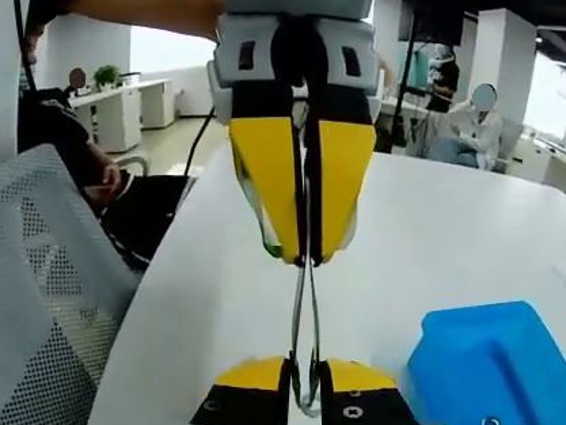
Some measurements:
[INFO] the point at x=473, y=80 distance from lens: 129 in.
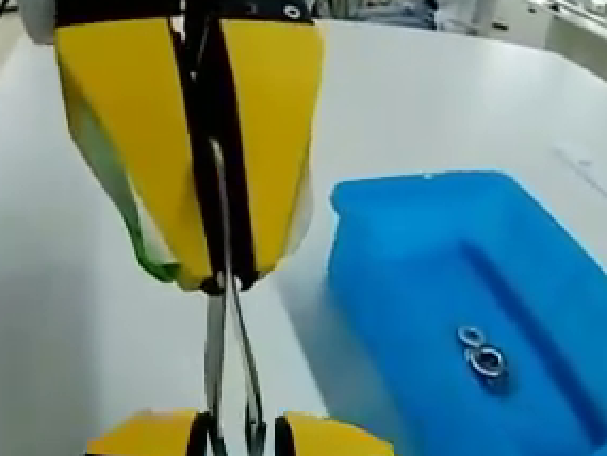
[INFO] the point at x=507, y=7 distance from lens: 114 in.
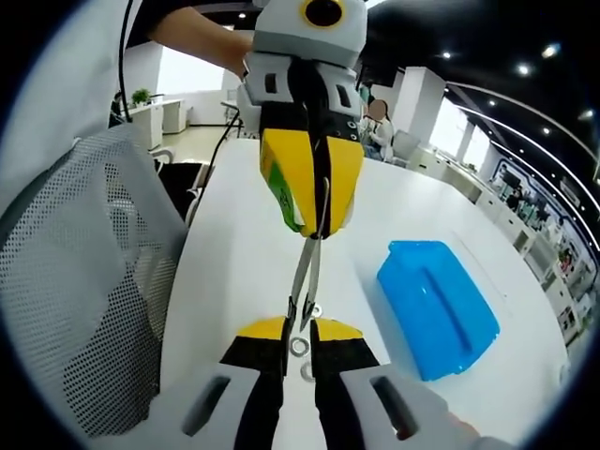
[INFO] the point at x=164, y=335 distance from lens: 5 in.
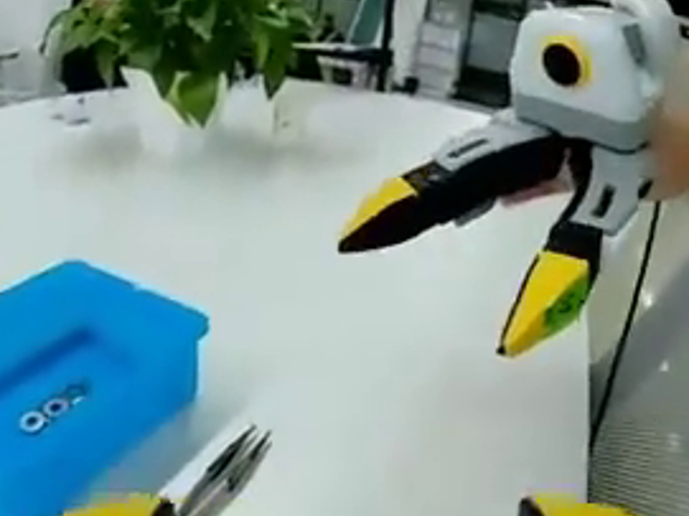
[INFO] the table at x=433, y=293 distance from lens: 19 in.
